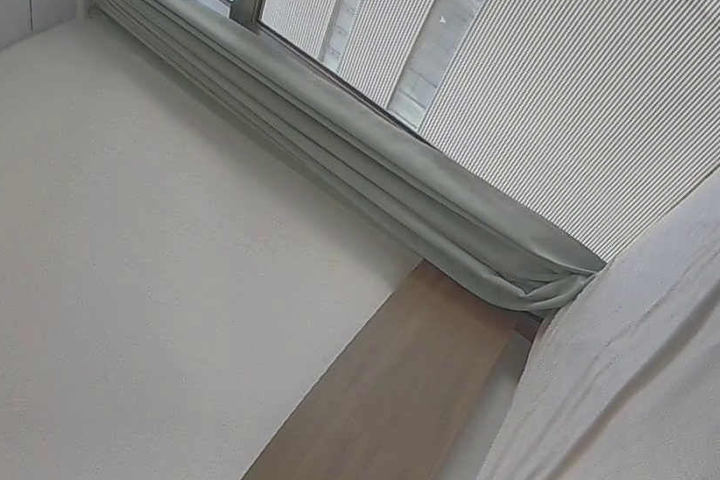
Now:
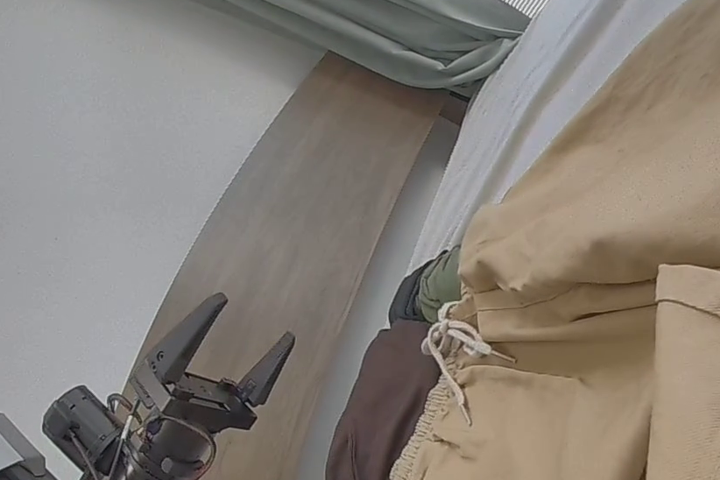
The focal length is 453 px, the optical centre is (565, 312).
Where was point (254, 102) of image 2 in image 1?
[354, 293]
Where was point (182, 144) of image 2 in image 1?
[288, 320]
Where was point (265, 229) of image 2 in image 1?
[355, 417]
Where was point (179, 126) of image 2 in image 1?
[287, 302]
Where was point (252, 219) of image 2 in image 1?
[344, 406]
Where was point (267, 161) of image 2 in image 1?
[363, 354]
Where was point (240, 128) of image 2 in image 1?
[341, 316]
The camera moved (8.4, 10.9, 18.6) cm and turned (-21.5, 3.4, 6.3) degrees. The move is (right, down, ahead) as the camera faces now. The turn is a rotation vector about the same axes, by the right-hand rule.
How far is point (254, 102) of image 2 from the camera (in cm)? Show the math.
Match in image 1: (354, 293)
Lens distortion: too large to triangulate
Depth by eye ≈ 102.0 cm
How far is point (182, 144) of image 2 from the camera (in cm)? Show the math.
Match in image 1: (288, 320)
Lens distortion: too large to triangulate
Depth by eye ≈ 89.1 cm
